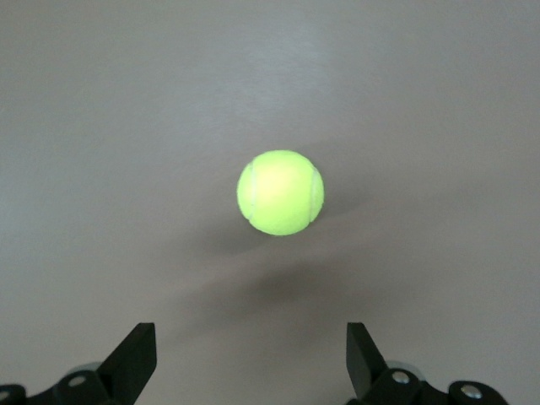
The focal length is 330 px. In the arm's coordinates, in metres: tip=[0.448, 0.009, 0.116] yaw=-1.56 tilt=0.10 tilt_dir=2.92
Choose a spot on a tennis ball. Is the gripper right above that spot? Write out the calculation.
Tennis ball: at (280, 190)
Where the gripper would land: (263, 254)
Offset right in the picture ≈ 0.016 m
Offset up in the picture ≈ 0.065 m
Picture right, in the arm's axes = (cos(yaw), sin(yaw)) = (cos(-1.56), sin(-1.56)) = (0.011, -1.000)
Picture up, in the arm's axes = (-sin(yaw), cos(yaw)) = (1.000, 0.011)
Move = offset right * picture right + offset up * picture up = 0.016 * (0.011, -1.000) + 0.065 * (1.000, 0.011) = (0.065, -0.015) m
New position = tip + move = (0.448, 0.009) + (0.065, -0.015) = (0.513, -0.006) m
Distance to move = sqrt(0.065^2 + (-0.015)^2) = 0.067 m
Lined up (within 0.02 m)? 0.067 >= 0.02, so no
